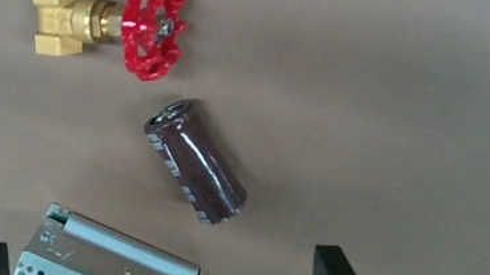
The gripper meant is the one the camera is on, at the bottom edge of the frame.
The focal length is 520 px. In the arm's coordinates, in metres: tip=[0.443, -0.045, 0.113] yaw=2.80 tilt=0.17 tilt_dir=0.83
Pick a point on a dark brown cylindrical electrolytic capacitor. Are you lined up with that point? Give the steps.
Dark brown cylindrical electrolytic capacitor: at (179, 133)
Going straight down, the gripper lands at: (184, 157)
Offset right in the picture ≈ -0.002 m
Offset up in the picture ≈ 0.012 m
Picture right, in the arm's axes = (cos(yaw), sin(yaw)) = (cos(2.80), sin(2.80)) = (-0.942, 0.335)
Picture up, in the arm's axes = (-sin(yaw), cos(yaw)) = (-0.335, -0.942)
Move = offset right × picture right + offset up × picture up = -0.002 × (-0.942, 0.335) + 0.012 × (-0.335, -0.942) = (-0.002, -0.012) m
Goal = tip + move = (0.443, -0.045) + (-0.002, -0.012) = (0.441, -0.057) m
Distance to move = √((-0.002)² + (-0.012)²) = 0.012 m
Lined up (within 0.02 m)? 0.012 < 0.02, so yes
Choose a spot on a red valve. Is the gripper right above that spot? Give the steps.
Red valve: at (152, 25)
Going straight down, the gripper lands at: (184, 157)
Offset right in the picture ≈ -0.011 m
Offset up in the picture ≈ 0.068 m
Picture right, in the arm's axes = (cos(yaw), sin(yaw)) = (cos(2.80), sin(2.80)) = (-0.942, 0.335)
Picture up, in the arm's axes = (-sin(yaw), cos(yaw)) = (-0.335, -0.942)
Move = offset right × picture right + offset up × picture up = -0.011 × (-0.942, 0.335) + 0.068 × (-0.335, -0.942) = (-0.012, -0.068) m
Goal = tip + move = (0.443, -0.045) + (-0.012, -0.068) = (0.431, -0.113) m
Distance to move = √((-0.012)² + (-0.068)²) = 0.069 m
Lined up (within 0.02 m)? 0.069 ≥ 0.02, so no
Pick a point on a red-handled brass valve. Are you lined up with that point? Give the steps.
Red-handled brass valve: at (75, 19)
Going straight down, the gripper lands at: (184, 157)
Offset right in the picture ≈ -0.051 m
Offset up in the picture ≈ 0.069 m
Picture right, in the arm's axes = (cos(yaw), sin(yaw)) = (cos(2.80), sin(2.80)) = (-0.942, 0.335)
Picture up, in the arm's axes = (-sin(yaw), cos(yaw)) = (-0.335, -0.942)
Move = offset right × picture right + offset up × picture up = -0.051 × (-0.942, 0.335) + 0.069 × (-0.335, -0.942) = (0.025, -0.082) m
Goal = tip + move = (0.443, -0.045) + (0.025, -0.082) = (0.468, -0.127) m
Distance to move = √(0.025² + (-0.082)²) = 0.086 m
Lined up (within 0.02 m)? 0.086 ≥ 0.02, so no
